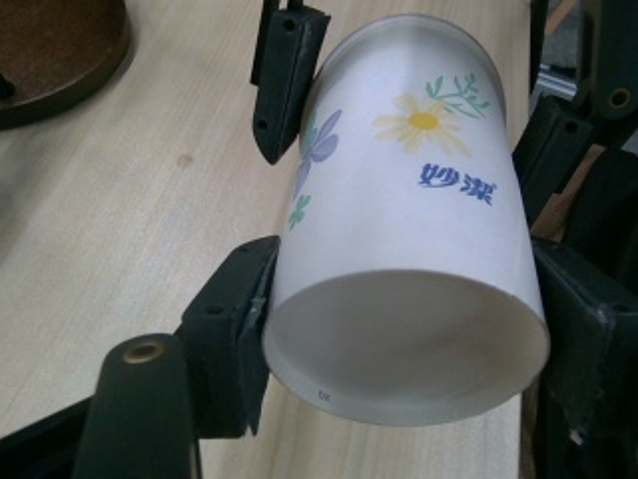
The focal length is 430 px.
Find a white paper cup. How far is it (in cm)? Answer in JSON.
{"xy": [405, 336], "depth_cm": 7.1}
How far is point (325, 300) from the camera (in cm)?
6.5
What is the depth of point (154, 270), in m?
0.15
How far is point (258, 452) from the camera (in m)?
0.14
